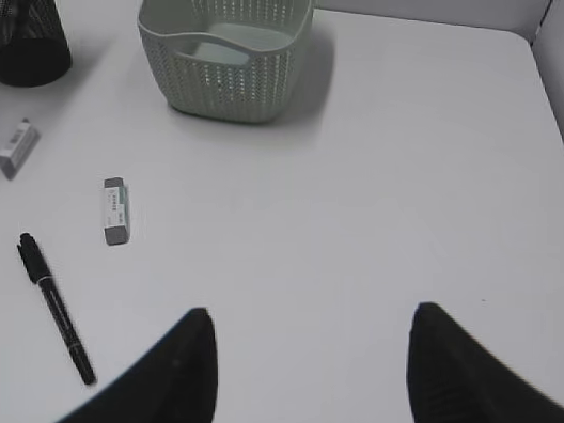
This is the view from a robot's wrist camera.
1. To centre the grey-and-white eraser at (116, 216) in the photo, should the grey-and-white eraser be slid left or right, as seen from the camera?
right
2. Which side should I shove the grey-and-white eraser from, right or left, so it slides out of the frame across the closer side edge?
right
